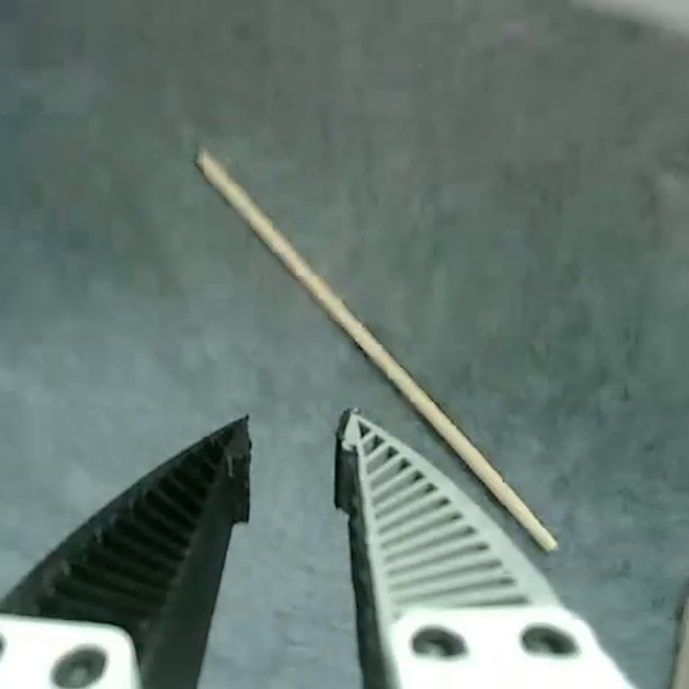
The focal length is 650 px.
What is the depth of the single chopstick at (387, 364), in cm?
24.0
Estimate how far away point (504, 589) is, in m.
0.08
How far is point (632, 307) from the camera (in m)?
0.25
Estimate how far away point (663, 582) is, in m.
0.22
